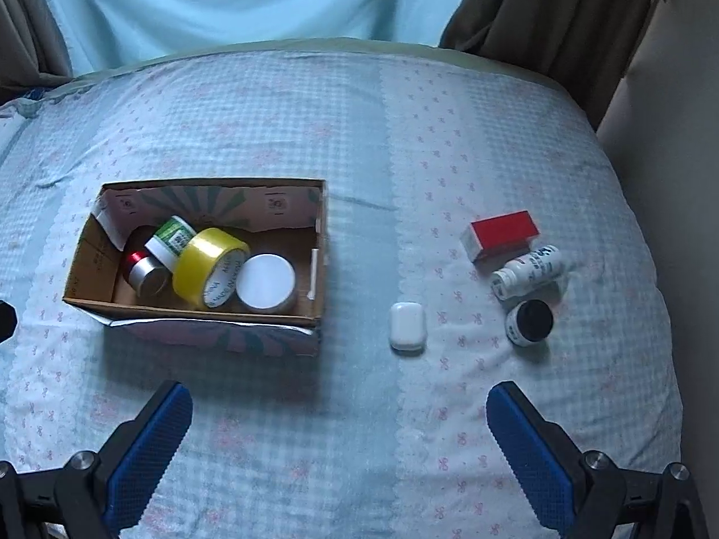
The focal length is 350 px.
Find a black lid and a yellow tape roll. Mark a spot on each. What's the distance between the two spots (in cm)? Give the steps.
Black lid: at (534, 316), depth ≈ 37.1 cm
Yellow tape roll: at (208, 267), depth ≈ 34.3 cm
Offset across the image ≈ 37.3 cm
Depth offset = 37.1 - 34.3 = 2.8 cm
Straight-line distance = √(offset across the image² + depth offset²) = √(37.3² + 2.8²) = 37.4 cm
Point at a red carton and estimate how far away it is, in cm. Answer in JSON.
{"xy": [493, 236], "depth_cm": 41.5}
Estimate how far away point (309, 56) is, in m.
0.618
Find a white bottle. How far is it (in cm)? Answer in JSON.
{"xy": [527, 272], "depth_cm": 38.9}
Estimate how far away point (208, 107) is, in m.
0.562
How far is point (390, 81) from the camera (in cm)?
58.4
